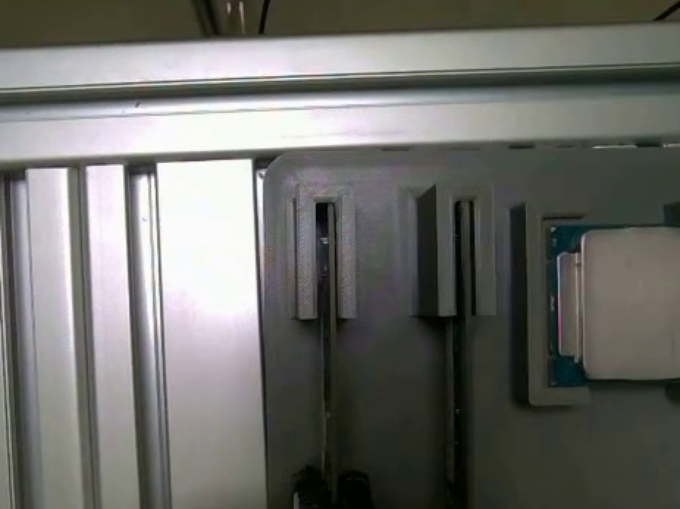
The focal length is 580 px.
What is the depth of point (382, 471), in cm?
17.2
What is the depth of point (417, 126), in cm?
17.8
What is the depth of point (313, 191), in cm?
16.1
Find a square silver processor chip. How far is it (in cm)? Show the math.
Position in the image: (645, 311)
Opposite edges: (646, 228), (646, 379)
Size in pixels = 379 - 228 = 151 px
Physical size ≈ 4.2 cm
Depth = focal length · physical size / size in pixels = 580 · 4.2 / 151 = 16.1 cm
